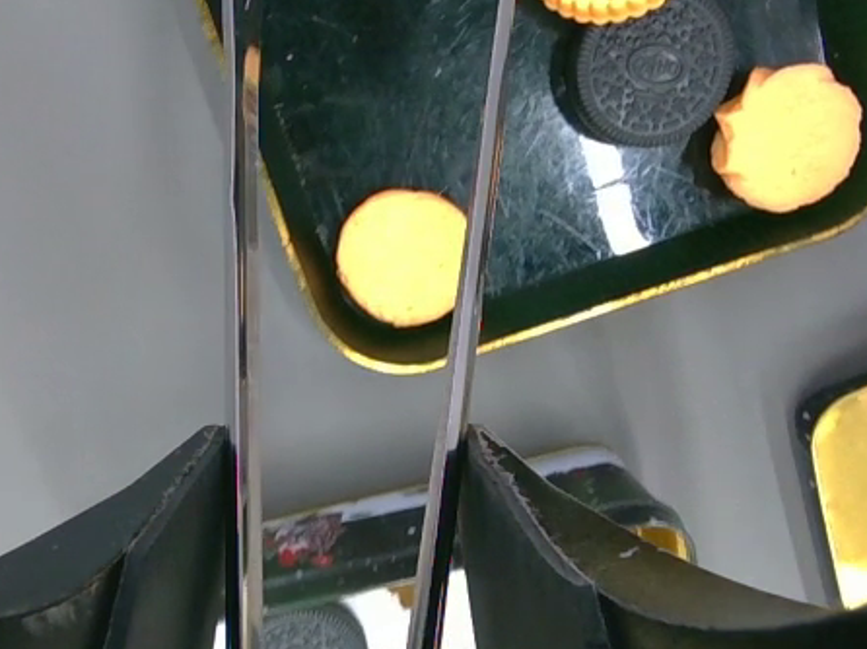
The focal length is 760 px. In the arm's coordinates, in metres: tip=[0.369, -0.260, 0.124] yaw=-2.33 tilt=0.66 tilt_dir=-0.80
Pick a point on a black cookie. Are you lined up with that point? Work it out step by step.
Black cookie: at (650, 78)
Spot straight below the gripper: (337, 354)
Offset right in the image: about 0.090 m
Offset up in the image: about 0.080 m
Image right, in the arm's axes = (cos(yaw), sin(yaw)) = (cos(-2.33), sin(-2.33)) = (-0.688, -0.725)
Image up, in the arm's axes = (-sin(yaw), cos(yaw)) = (0.725, -0.688)
Move = offset right * image right + offset up * image up = 0.090 * (-0.688, -0.725) + 0.080 * (0.725, -0.688) = (-0.004, -0.120) m
Goal = tip + move = (0.369, -0.260) + (-0.004, -0.120) = (0.365, -0.380) m
Distance to move = sqrt((-0.004)^2 + (-0.120)^2) = 0.120 m
Lined up (within 0.02 m)? 0.120 >= 0.02, so no
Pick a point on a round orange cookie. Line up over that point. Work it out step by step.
Round orange cookie: at (788, 140)
Spot straight below the gripper: (337, 354)
Offset right in the image: about 0.131 m
Offset up in the image: about 0.062 m
Image right, in the arm's axes = (cos(yaw), sin(yaw)) = (cos(-2.33), sin(-2.33)) = (-0.688, -0.725)
Image up, in the arm's axes = (-sin(yaw), cos(yaw)) = (0.725, -0.688)
Move = offset right * image right + offset up * image up = 0.131 * (-0.688, -0.725) + 0.062 * (0.725, -0.688) = (-0.045, -0.138) m
Goal = tip + move = (0.369, -0.260) + (-0.045, -0.138) = (0.324, -0.398) m
Distance to move = sqrt((-0.045)^2 + (-0.138)^2) = 0.145 m
Already lined up (within 0.02 m)? 0.145 >= 0.02, so no
